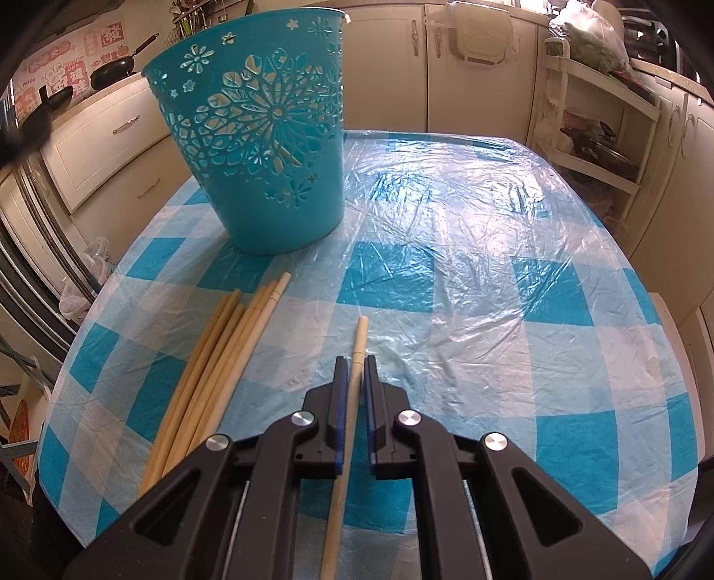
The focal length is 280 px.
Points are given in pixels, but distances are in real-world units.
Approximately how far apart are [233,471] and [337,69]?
0.196m

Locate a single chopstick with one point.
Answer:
(353, 379)

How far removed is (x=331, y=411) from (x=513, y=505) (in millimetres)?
62

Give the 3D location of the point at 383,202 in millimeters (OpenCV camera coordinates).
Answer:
(23, -81, 221)

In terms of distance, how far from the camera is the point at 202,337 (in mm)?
147

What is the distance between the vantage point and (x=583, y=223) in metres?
0.184

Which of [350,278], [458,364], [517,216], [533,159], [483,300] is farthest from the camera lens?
[533,159]

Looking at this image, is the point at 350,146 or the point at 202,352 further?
the point at 350,146

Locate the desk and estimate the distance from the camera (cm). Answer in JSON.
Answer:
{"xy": [491, 250], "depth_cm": 17.5}

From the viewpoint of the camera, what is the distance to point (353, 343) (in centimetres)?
14.1

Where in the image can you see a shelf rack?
(598,116)

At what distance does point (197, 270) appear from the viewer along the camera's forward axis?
0.632ft

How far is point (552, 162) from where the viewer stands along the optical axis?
554 millimetres

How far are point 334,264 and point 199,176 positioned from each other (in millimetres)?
109

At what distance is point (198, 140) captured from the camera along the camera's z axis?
114 millimetres

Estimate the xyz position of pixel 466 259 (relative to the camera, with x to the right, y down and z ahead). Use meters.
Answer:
(0.073, -0.026, 0.172)

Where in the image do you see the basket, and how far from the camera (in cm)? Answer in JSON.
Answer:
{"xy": [263, 147], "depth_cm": 12.6}

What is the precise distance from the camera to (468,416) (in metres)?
0.108

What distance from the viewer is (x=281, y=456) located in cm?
6.2

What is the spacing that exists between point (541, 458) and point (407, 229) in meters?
0.170

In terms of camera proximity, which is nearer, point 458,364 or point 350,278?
point 458,364
